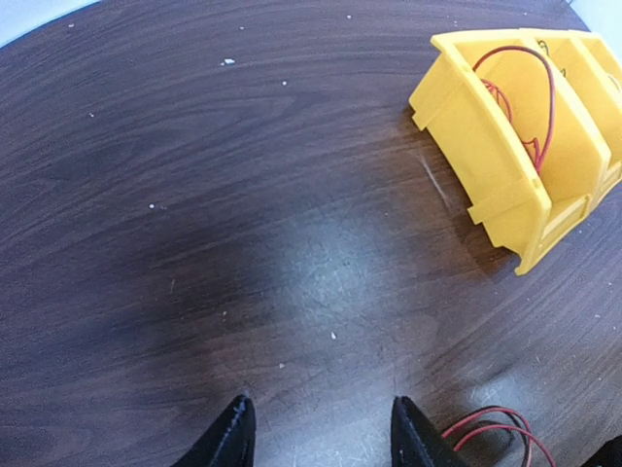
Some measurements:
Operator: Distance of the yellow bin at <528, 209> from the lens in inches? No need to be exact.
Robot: 7 in
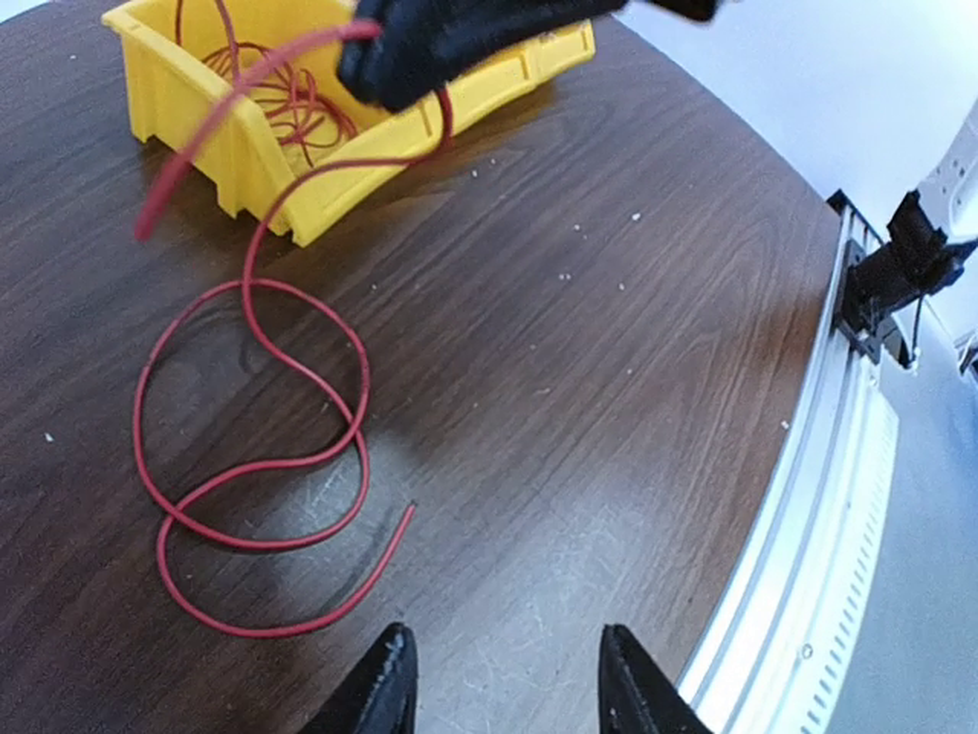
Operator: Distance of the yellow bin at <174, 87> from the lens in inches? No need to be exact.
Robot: 7 in
